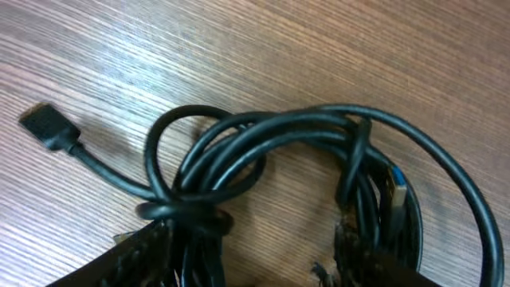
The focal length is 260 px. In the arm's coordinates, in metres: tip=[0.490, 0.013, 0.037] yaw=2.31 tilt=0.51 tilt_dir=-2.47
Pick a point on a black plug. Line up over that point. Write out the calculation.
Black plug: at (48, 128)
Going straight down, the gripper lands at: (249, 209)
Gap right in the image ≈ -0.105 m
Gap up in the image ≈ 0.041 m
Image right, in the arm's axes = (cos(yaw), sin(yaw)) = (cos(2.31), sin(2.31)) = (-0.674, 0.739)
Image up, in the arm's axes = (-sin(yaw), cos(yaw)) = (-0.739, -0.674)
Move = gap right · image right + gap up · image up = -0.105 · (-0.674, 0.739) + 0.041 · (-0.739, -0.674) = (0.040, -0.105) m
Target = tip + move = (0.490, 0.013) + (0.040, -0.105) = (0.530, -0.092) m
Length of the move = √(0.040² + (-0.105)²) = 0.112 m
Already lined up (within 0.02 m)? 0.112 ≥ 0.02, so no
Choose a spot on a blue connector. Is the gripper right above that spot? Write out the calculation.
Blue connector: at (396, 190)
Going straight down, the gripper lands at: (249, 209)
Gap right in the image ≈ 0.064 m
Gap up in the image ≈ 0.014 m
Image right, in the arm's axes = (cos(yaw), sin(yaw)) = (cos(2.31), sin(2.31)) = (-0.674, 0.739)
Image up, in the arm's axes = (-sin(yaw), cos(yaw)) = (-0.739, -0.674)
Move = gap right · image right + gap up · image up = 0.064 · (-0.674, 0.739) + 0.014 · (-0.739, -0.674) = (-0.053, 0.038) m
Target = tip + move = (0.490, 0.013) + (-0.053, 0.038) = (0.437, 0.051) m
Length of the move = √((-0.053)² + 0.038²) = 0.065 m
Lined up (within 0.02 m)? 0.065 ≥ 0.02, so no
